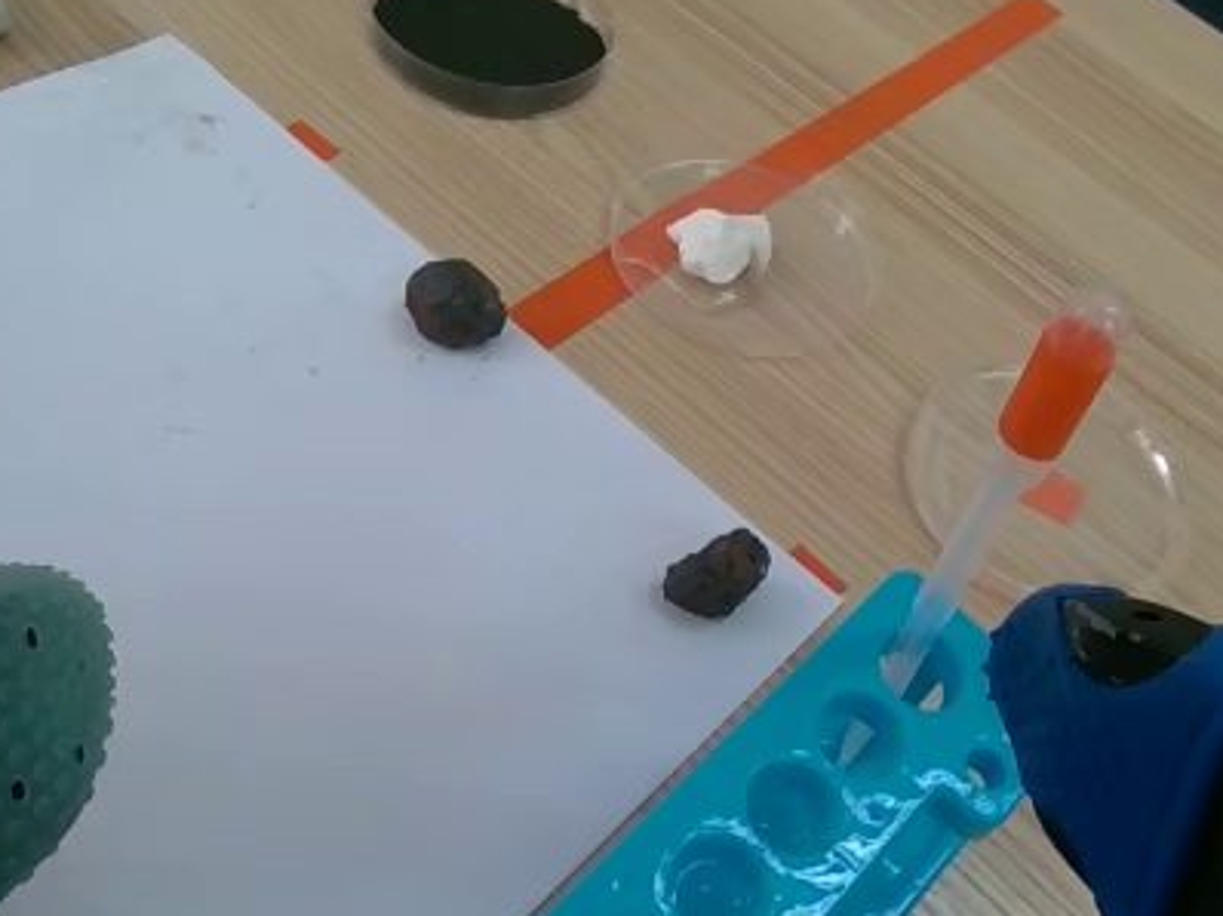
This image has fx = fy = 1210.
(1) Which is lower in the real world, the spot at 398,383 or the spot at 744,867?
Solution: spot at 398,383
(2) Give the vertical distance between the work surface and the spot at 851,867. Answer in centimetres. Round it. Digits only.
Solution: 7
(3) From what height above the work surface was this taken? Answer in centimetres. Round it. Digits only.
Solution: 28
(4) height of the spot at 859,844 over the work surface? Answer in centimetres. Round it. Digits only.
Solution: 7
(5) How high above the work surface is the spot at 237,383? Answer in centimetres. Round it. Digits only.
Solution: 0
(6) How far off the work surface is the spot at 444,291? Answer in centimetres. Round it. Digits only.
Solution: 2
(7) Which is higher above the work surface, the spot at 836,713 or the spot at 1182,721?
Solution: spot at 1182,721
